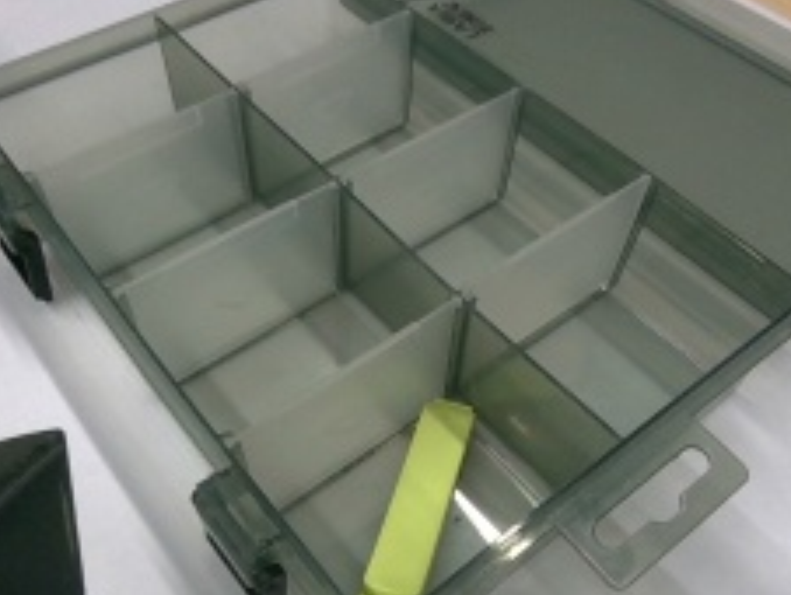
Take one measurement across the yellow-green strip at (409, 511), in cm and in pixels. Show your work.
Actual size ≈ 1.4 cm
Endpoints: (389, 505), (445, 524)
Size in the image = sqrt((445 - 389)^2 + (524 - 505)^2) = 59 px
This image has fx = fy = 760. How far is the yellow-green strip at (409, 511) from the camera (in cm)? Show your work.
Distance from the camera = focal length * actual size / size in the image = 760 * 1.4 / 59 = 18.0 cm
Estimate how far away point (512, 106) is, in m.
0.21
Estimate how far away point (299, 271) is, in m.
0.21
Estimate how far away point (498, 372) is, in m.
0.18
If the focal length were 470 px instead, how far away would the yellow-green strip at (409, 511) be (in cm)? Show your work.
Distance from the camera = focal length * actual size / size in the image = 470 * 1.4 / 59 = 11.2 cm
